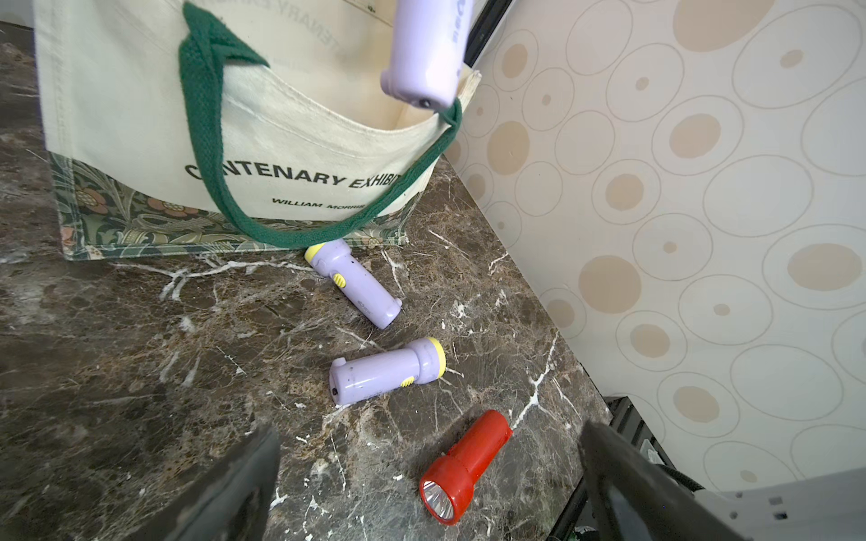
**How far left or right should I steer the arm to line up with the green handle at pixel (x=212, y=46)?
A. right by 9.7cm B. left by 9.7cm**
B

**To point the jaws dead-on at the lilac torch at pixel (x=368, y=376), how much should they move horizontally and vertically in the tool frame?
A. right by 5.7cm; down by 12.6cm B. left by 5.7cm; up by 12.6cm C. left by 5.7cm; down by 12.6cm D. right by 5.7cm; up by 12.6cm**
C

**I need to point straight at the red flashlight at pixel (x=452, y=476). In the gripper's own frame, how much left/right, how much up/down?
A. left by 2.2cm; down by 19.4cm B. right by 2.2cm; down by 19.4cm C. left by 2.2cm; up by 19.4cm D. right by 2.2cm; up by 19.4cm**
B

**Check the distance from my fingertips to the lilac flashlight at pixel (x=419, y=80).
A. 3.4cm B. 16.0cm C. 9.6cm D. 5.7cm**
B

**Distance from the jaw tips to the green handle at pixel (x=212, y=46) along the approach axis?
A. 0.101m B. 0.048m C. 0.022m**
A

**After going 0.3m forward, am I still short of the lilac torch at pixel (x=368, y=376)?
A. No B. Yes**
A

